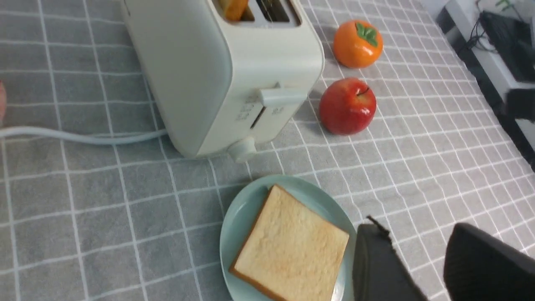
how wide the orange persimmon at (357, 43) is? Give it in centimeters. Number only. 8.5
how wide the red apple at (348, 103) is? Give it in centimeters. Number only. 8.1
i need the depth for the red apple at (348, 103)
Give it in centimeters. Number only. 51.6
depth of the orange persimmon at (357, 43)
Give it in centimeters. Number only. 61.6
